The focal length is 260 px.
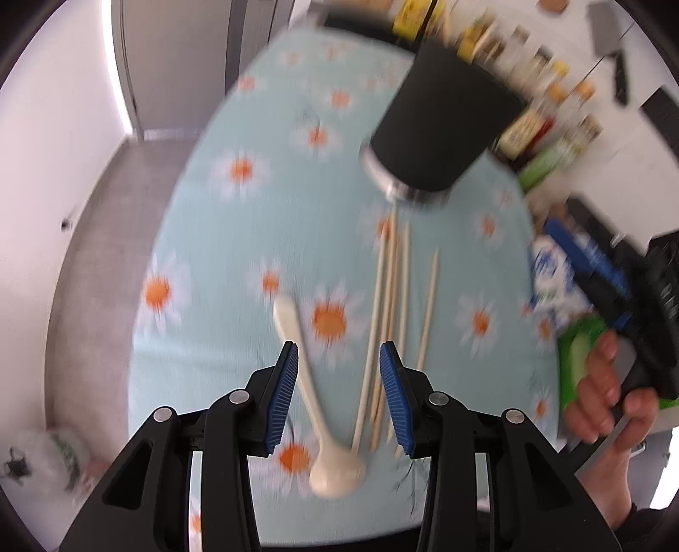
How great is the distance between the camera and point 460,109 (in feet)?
0.515

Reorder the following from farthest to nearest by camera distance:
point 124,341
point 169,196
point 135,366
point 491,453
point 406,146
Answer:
point 169,196 → point 124,341 → point 406,146 → point 135,366 → point 491,453

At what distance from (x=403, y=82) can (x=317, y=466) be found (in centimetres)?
32.6

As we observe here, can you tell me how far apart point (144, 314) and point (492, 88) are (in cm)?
31.0

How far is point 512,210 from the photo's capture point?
13.10 inches

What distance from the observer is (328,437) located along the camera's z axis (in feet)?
0.542

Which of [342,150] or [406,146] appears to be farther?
[342,150]

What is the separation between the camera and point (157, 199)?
41.90 inches

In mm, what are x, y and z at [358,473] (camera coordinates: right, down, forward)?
(12, 137, 155)

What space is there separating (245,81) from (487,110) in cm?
32.1

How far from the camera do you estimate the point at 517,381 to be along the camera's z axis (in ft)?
0.762

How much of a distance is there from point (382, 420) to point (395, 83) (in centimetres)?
52.3

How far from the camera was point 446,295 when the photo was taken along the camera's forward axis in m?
0.238

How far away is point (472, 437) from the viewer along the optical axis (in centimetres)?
5.7

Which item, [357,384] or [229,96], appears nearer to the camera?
[357,384]

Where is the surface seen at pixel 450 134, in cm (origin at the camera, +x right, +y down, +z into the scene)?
(9.2, -12.6, 18.2)

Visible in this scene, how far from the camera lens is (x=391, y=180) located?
9.98 inches

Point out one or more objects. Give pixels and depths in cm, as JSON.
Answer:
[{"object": "cream spoon", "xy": [336, 471], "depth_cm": 14.8}, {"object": "daisy tablecloth", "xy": [238, 238], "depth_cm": 19.8}, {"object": "black utensil holder", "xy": [441, 123], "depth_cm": 17.6}]
